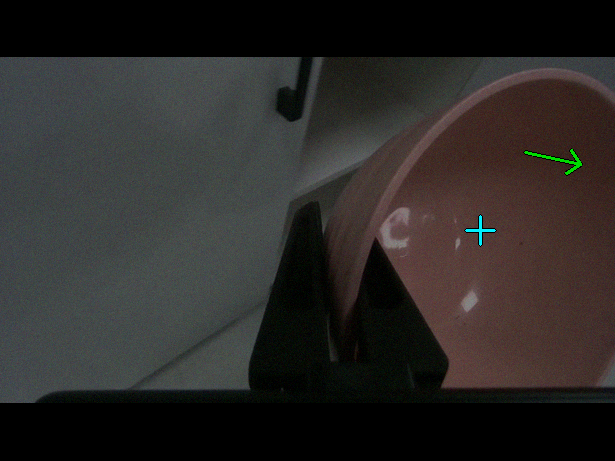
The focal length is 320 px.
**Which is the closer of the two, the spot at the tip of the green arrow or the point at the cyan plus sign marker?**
The spot at the tip of the green arrow and the point at the cyan plus sign marker differ in depth, and the closer of them is the spot at the tip of the green arrow.

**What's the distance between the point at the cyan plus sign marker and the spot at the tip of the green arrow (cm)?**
The straight-line distance between the point at the cyan plus sign marker and the spot at the tip of the green arrow is 5.0 centimetres.

